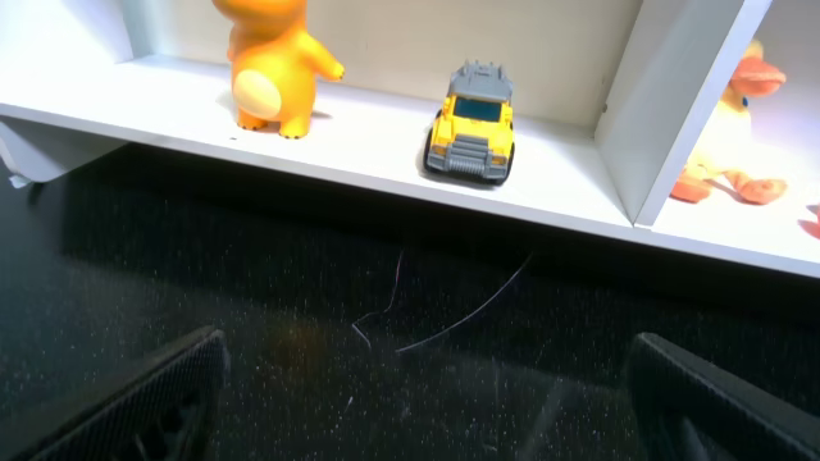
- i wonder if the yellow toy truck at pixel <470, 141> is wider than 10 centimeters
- No
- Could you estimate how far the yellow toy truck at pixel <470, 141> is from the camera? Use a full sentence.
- The distance between the lens and the yellow toy truck at pixel <470, 141> is 28.1 centimeters.
